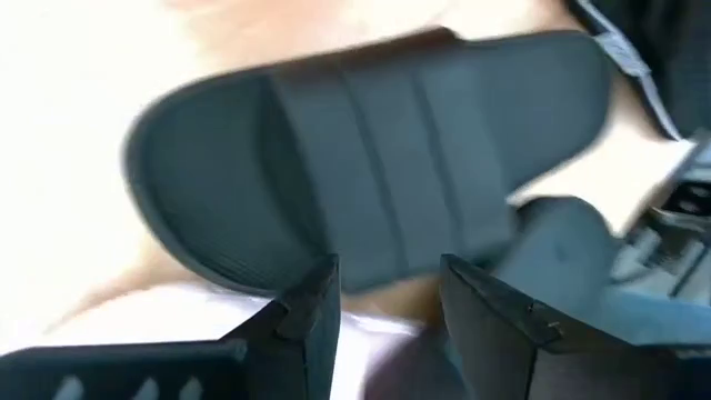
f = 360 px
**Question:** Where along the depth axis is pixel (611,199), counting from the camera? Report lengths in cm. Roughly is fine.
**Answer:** Around 29 centimetres.

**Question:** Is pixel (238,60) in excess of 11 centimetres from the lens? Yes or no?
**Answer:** Yes.

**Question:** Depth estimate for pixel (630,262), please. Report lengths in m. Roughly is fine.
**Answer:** Roughly 0.29 metres.

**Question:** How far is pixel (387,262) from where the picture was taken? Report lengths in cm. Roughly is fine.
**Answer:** About 14 centimetres.

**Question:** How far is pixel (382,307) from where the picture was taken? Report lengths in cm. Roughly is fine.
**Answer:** Depth: 21 centimetres.

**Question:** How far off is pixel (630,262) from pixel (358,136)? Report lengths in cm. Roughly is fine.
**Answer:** ~28 centimetres

